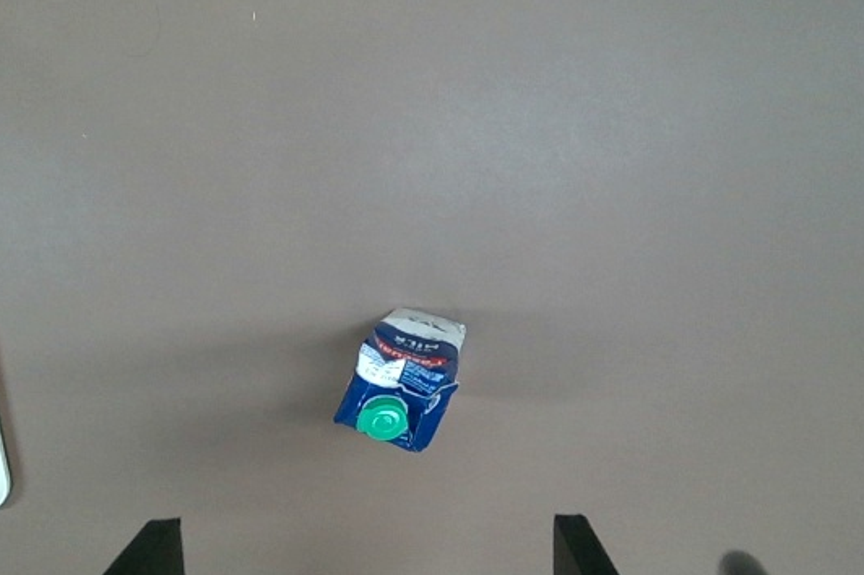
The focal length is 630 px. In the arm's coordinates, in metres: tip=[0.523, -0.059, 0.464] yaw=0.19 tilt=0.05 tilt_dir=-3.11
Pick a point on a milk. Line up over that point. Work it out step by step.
Milk: pixel (403, 379)
Going straight down, the gripper lands at: (416, 313)
Offset right in the picture ≈ -0.005 m
Offset up in the picture ≈ -0.025 m
Picture right, in the arm's axes = (cos(yaw), sin(yaw)) = (cos(0.19), sin(0.19)) = (0.982, 0.189)
Picture up, in the arm's axes = (-sin(yaw), cos(yaw)) = (-0.189, 0.982)
Move = offset right × picture right + offset up × picture up = -0.005 × (0.982, 0.189) + (-0.025) × (-0.189, 0.982) = (0.000, -0.025) m
Target = tip + move = (0.523, -0.059) + (0.000, -0.025) = (0.523, -0.084) m
Length of the move = √(0.000² + (-0.025)²) = 0.025 m
Lined up before moving (within 0.02 m)? 0.025 ≥ 0.02, so no
